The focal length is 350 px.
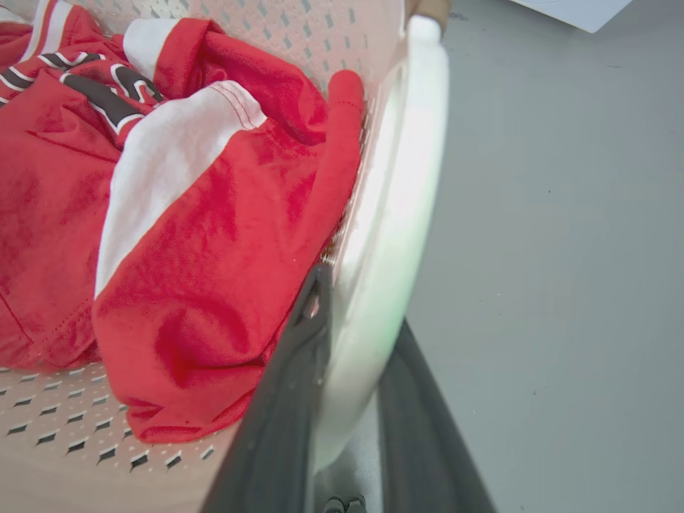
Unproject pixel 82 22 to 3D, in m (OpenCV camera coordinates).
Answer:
(-0.171, -0.154, 0.219)

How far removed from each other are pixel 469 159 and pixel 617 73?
0.253 m

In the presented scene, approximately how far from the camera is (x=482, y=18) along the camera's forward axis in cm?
45.5

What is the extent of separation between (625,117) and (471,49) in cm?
22.5

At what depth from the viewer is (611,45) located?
462 millimetres

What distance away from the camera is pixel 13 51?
22.7 centimetres

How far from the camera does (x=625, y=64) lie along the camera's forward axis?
46.1 cm

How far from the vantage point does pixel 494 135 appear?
439 mm

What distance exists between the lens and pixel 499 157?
0.432 m

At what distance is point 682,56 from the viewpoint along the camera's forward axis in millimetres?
466

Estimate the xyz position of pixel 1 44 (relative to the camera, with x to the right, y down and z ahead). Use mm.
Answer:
(-237, -147, 226)

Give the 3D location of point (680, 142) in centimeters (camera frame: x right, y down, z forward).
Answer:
(45.3, -15.2, 45.2)

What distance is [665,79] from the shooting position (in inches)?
18.19

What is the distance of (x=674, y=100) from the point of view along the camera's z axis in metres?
0.460
